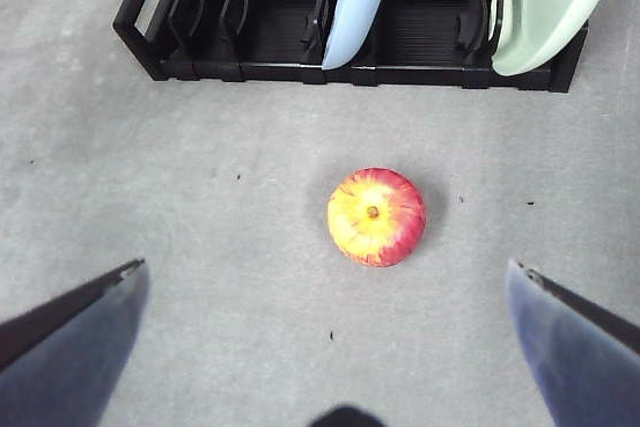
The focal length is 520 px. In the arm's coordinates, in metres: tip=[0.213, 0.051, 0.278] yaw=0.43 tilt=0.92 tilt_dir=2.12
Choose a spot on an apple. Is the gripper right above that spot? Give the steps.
Apple: at (375, 214)
Going straight down, the gripper lands at: (396, 407)
Offset right in the image: about -0.005 m
Offset up in the image: about 0.116 m
Image right, in the arm's axes = (cos(yaw), sin(yaw)) = (cos(0.43), sin(0.43)) = (0.909, 0.417)
Image up, in the arm's axes = (-sin(yaw), cos(yaw)) = (-0.417, 0.909)
Move = offset right * image right + offset up * image up = -0.005 * (0.909, 0.417) + 0.116 * (-0.417, 0.909) = (-0.053, 0.103) m
New position = tip + move = (0.213, 0.051) + (-0.053, 0.103) = (0.160, 0.154) m
Distance to move = sqrt((-0.053)^2 + 0.103^2) = 0.116 m
Lined up (within 0.02 m)? 0.116 >= 0.02, so no
